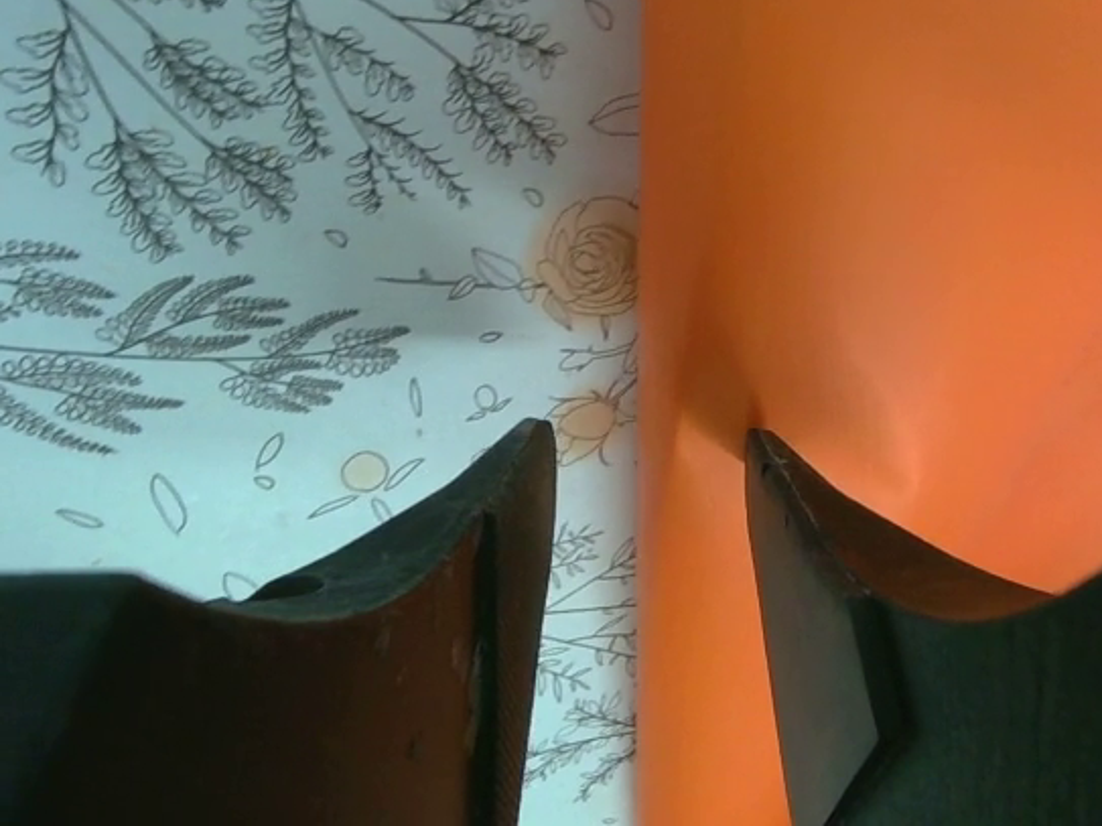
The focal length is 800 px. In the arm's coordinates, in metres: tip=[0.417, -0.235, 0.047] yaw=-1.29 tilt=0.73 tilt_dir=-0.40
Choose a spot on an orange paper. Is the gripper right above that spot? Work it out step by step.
Orange paper: pixel (971, 191)
Going straight down, the gripper lands at: (579, 384)
Offset right in the image ≈ 0.082 m
Offset up in the image ≈ 0.041 m
Image right, in the arm's axes = (cos(yaw), sin(yaw)) = (cos(-1.29), sin(-1.29)) = (0.277, -0.961)
Image up, in the arm's axes = (-sin(yaw), cos(yaw)) = (0.961, 0.277)
Move = offset right * image right + offset up * image up = 0.082 * (0.277, -0.961) + 0.041 * (0.961, 0.277) = (0.062, -0.067) m
Target = tip + move = (0.417, -0.235) + (0.062, -0.067) = (0.479, -0.302) m
Distance to move = sqrt(0.062^2 + (-0.067)^2) = 0.091 m
Lined up (within 0.02 m)? 0.091 >= 0.02, so no
